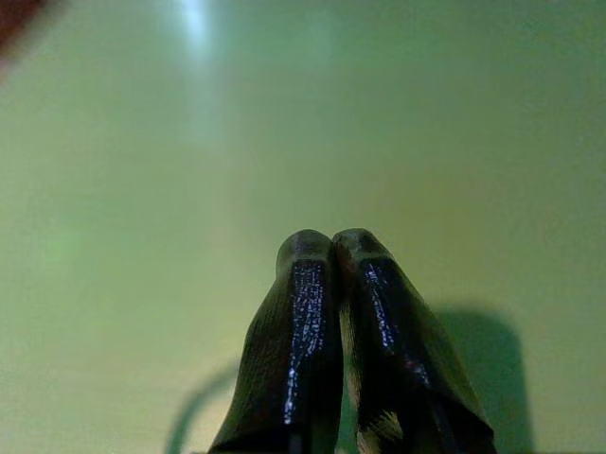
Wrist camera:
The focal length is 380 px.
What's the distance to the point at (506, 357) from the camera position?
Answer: 11.1cm
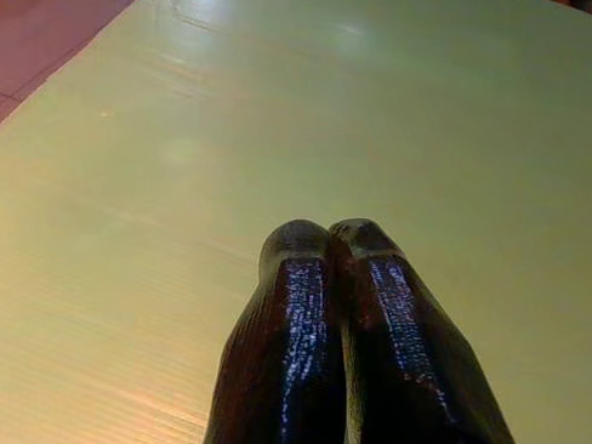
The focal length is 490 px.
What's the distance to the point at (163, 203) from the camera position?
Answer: 24.6cm
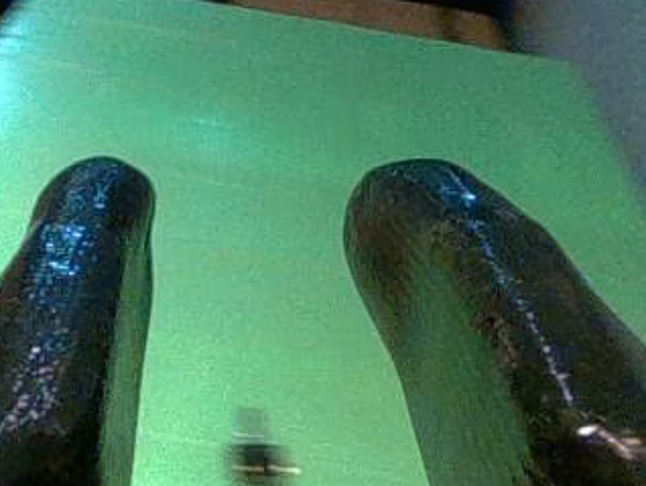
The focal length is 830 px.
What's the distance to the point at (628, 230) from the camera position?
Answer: 52.0cm
